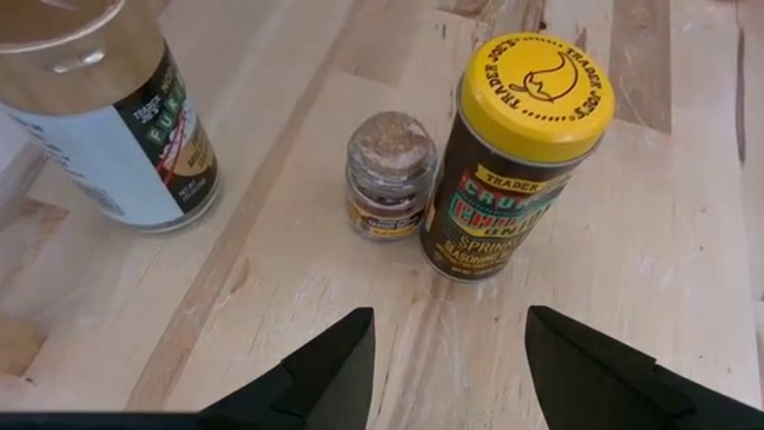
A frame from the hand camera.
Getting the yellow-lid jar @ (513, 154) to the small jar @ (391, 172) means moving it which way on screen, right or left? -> left
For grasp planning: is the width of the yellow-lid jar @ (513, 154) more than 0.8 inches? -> Yes
